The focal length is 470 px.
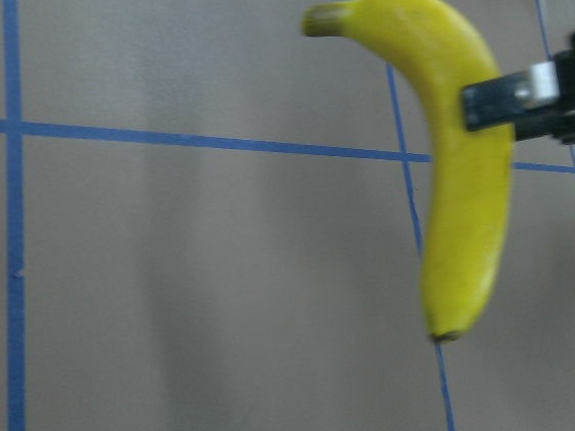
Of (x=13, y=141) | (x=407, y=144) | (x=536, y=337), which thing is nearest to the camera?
(x=13, y=141)

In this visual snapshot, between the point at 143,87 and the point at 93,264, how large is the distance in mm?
152

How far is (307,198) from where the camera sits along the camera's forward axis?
0.458 metres

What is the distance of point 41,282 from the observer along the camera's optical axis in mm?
317

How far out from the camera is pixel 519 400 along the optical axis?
1.864ft

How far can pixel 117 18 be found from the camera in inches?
15.30

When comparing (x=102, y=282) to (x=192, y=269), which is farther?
(x=192, y=269)

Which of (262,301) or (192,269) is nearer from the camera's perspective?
(192,269)

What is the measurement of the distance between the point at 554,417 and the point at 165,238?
1.784 feet

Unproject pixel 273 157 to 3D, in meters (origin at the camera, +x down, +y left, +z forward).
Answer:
(-0.055, 0.013, 0.447)

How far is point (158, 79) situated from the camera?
39.8cm

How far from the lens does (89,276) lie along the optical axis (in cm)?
33.5

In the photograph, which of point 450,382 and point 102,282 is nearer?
point 102,282

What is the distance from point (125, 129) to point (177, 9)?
0.429 ft

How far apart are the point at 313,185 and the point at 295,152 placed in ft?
0.120

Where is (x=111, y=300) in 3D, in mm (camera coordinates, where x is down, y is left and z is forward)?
(62, 128, 339)

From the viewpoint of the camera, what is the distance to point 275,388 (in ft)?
1.298

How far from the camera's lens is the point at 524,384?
0.580 meters

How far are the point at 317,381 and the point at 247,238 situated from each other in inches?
5.58

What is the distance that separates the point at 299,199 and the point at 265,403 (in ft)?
0.604

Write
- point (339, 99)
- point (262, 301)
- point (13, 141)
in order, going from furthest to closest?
point (339, 99)
point (262, 301)
point (13, 141)

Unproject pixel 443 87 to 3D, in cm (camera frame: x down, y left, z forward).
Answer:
(-7.0, -8.5, 25.9)

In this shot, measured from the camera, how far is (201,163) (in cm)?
40.3
